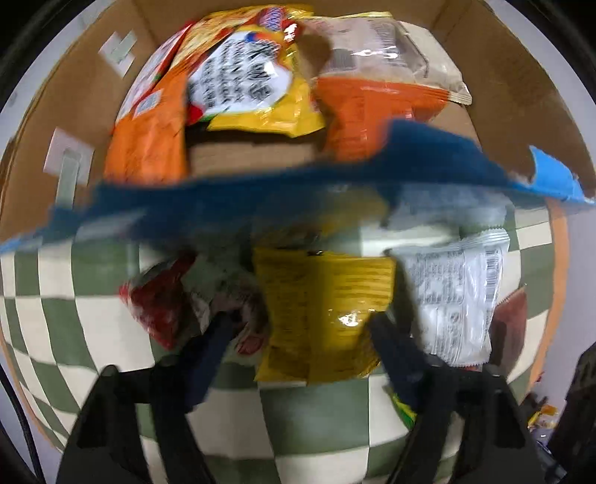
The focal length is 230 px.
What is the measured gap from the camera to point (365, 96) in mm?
95

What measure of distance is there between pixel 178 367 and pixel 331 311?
74 mm

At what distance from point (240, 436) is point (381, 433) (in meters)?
0.106

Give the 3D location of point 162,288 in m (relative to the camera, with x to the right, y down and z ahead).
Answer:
(-0.078, 0.020, 0.111)

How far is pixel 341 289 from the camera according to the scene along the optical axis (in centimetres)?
10.9

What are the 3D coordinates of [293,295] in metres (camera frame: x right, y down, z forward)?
(-0.003, 0.021, 0.112)

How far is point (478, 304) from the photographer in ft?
0.332

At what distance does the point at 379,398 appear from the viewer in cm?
12.5

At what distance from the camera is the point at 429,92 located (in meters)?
0.088

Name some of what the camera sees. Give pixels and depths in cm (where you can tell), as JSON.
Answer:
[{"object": "shiny yellow packet", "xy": [328, 317], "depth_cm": 10.9}, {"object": "matt brown cardboard box", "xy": [522, 93]}]

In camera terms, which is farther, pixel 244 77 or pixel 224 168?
pixel 224 168

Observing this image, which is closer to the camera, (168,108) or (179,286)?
(168,108)

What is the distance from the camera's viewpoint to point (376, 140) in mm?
85

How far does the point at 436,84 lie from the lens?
0.121 m

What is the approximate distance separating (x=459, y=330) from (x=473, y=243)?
5.3cm

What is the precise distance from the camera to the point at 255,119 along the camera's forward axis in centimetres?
11.1

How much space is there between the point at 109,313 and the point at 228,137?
0.496 feet
